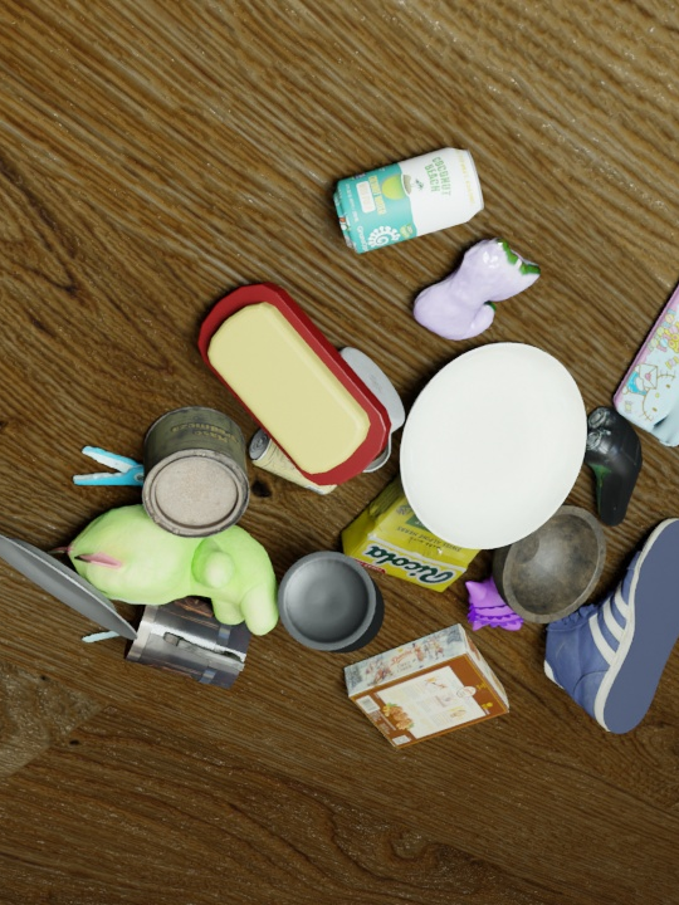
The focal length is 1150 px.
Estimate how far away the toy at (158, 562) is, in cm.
105.8
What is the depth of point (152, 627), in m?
1.18
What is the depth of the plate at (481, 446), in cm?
100.1
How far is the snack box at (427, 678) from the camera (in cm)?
131.2
